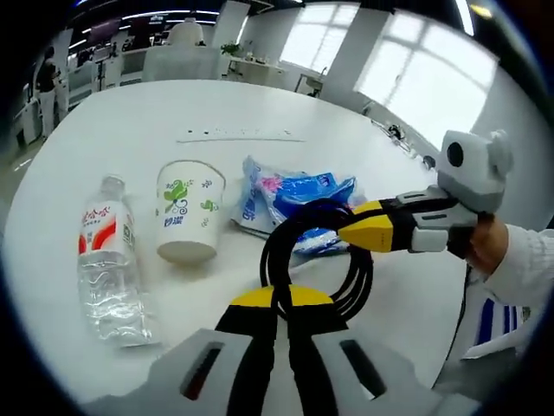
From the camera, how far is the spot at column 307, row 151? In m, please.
0.394 m.
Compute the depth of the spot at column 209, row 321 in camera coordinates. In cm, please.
12.4 cm.
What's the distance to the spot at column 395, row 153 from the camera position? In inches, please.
30.7 in.
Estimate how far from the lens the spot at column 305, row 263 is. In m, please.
0.198 m.
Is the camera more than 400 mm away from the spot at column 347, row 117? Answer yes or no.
Yes.
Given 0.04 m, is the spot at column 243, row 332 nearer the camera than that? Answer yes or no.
No.
